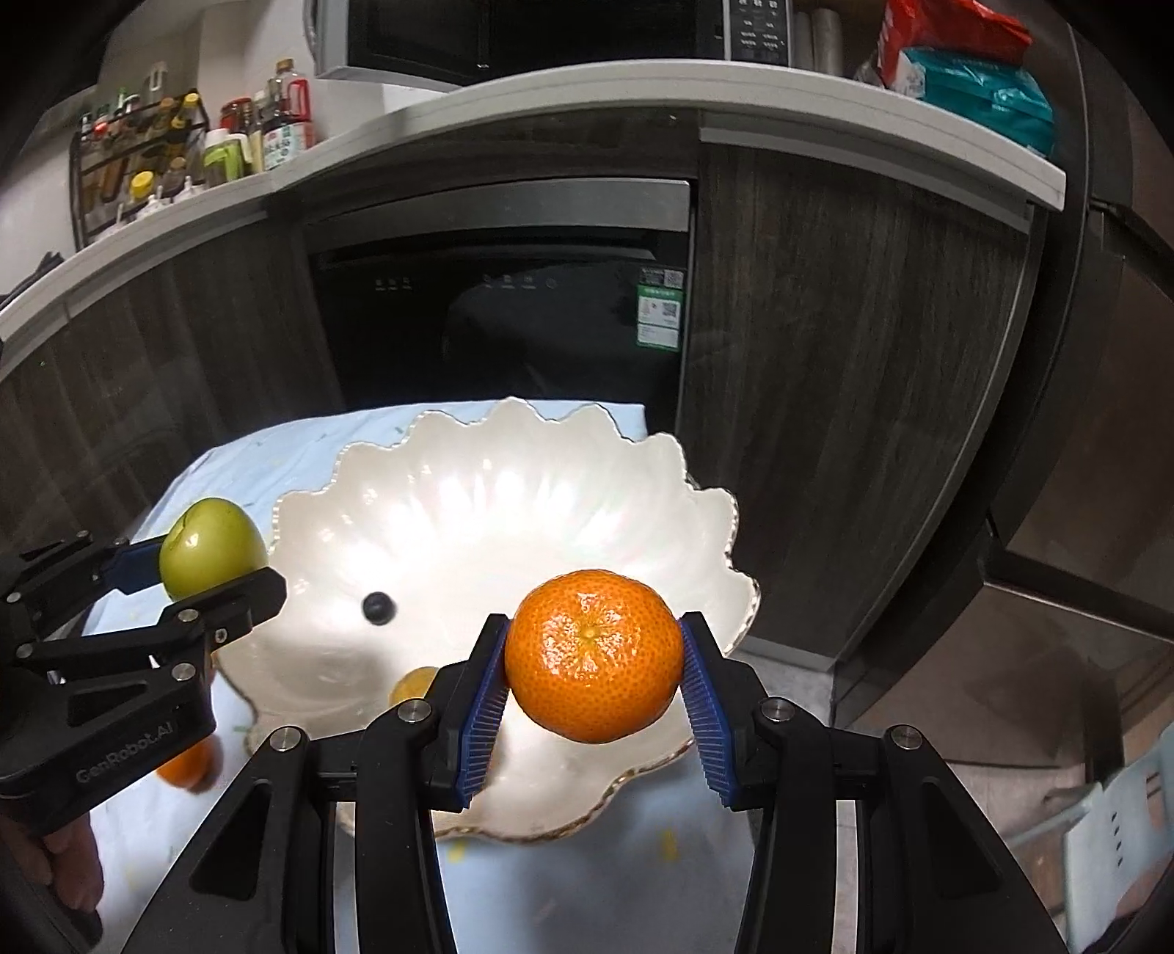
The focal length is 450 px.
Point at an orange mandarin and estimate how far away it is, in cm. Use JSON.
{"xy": [593, 654], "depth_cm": 9.4}
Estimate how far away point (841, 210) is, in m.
0.28
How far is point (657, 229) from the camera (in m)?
0.36
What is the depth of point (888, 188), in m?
0.24
